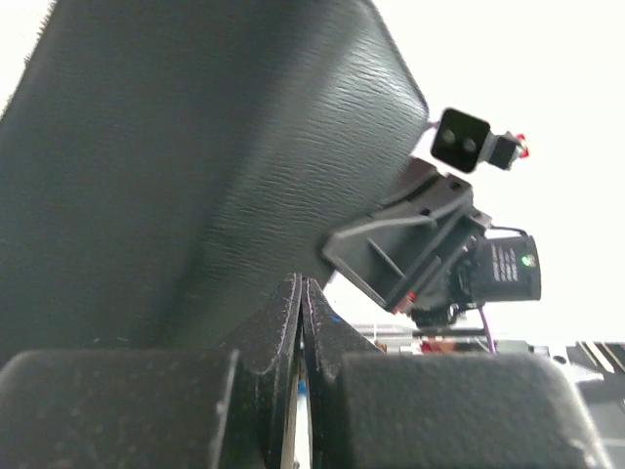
How far is the surface at (26, 403) from where the picture was taken? Roughly 31 mm
Which one is closer to the lens, the surface at (115, 231) or the surface at (502, 160), in this image? The surface at (115, 231)
Give me the direct distance from the surface at (502, 160) to the surface at (179, 267). Roughly 236 mm
camera to the surface at (179, 267) distance pls Roughly 174 mm
how far away is the surface at (140, 270) from the camera in this shot Roughly 175 mm
